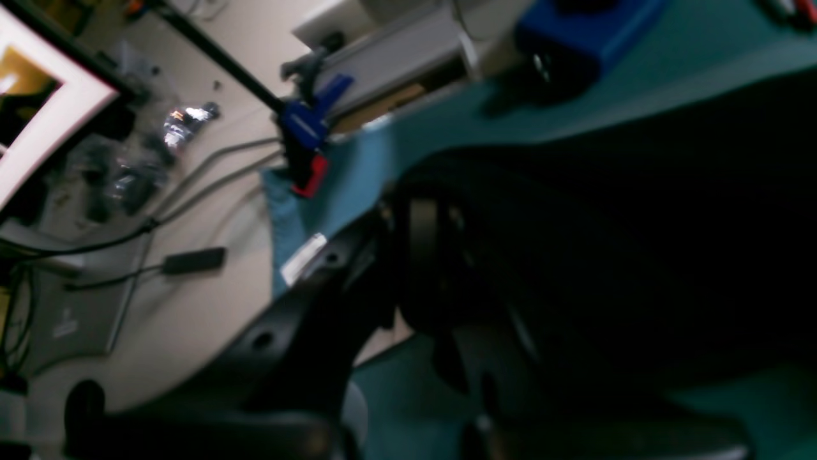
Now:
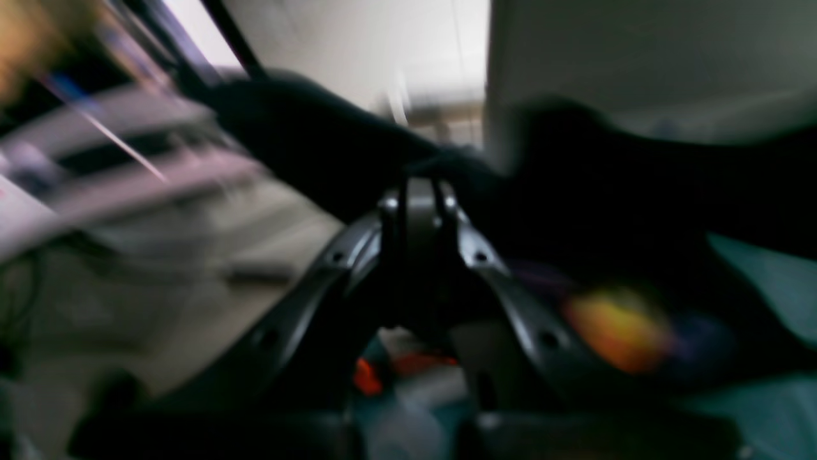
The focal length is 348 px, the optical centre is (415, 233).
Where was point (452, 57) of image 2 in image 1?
out of view
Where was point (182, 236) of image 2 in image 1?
[134, 239]
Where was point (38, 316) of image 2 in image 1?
[30, 335]
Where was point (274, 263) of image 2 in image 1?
[203, 246]
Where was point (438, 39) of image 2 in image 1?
out of view
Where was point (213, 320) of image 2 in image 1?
[152, 313]
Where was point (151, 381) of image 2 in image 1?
[102, 381]
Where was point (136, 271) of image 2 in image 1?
[98, 279]
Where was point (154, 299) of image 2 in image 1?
[108, 303]
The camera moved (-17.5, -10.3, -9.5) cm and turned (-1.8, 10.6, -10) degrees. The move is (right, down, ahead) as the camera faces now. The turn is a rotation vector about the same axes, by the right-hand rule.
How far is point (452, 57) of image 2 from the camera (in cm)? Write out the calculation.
Match in image 1: out of view, so can't triangulate
Depth: about 61.4 cm
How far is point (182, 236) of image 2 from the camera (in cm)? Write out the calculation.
Match in image 1: (134, 239)
Lens distortion: small
Corrected for the turn = (134, 239) rotated by (1.8, -10.6, 10) degrees = (12, 163)
Disparity in x = 12 - 182 = -170 px
Pixels from centre = 12 - 415 = -403 px
Depth = (focal length * move right - pixels from centre * move ahead) / disparity = (348 * (-17.5) - (-403) * (-9.5)) / (-170) = (-6090 - 3828.5) / (-170) = -9918.5 / (-170) = 58.3 cm
